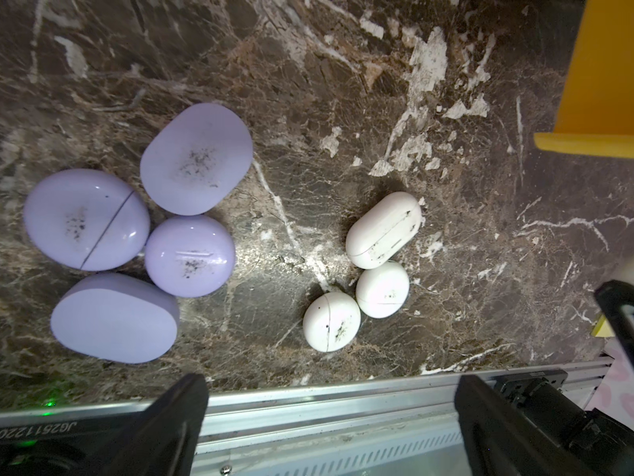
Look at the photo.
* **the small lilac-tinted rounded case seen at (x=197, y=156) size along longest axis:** 5.8 cm
